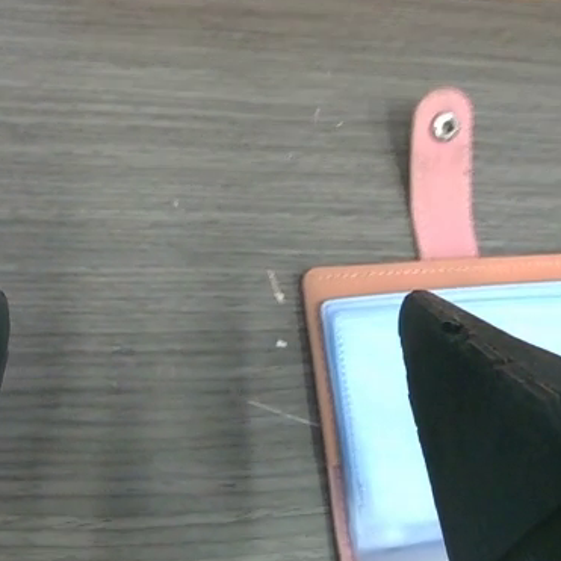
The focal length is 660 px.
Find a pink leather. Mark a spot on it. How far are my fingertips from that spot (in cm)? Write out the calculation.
Where the fingertips would meet: at (203, 303), depth ≈ 14.9 cm
Pink leather: at (439, 159), depth ≈ 21.8 cm
Ahead = object depth - fingertip depth = 21.8 - 14.9 = 6.9 cm
Right of the fingertips ≈ 7.8 cm
Down from the fingertips ≈ -4.0 cm
Distance = √(ahead² + right² + down²) = √(6.9² + 7.8² + (-4.0)²) = 11.2 cm
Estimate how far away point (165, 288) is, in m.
0.197
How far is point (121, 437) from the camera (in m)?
0.181
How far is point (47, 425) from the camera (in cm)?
17.9
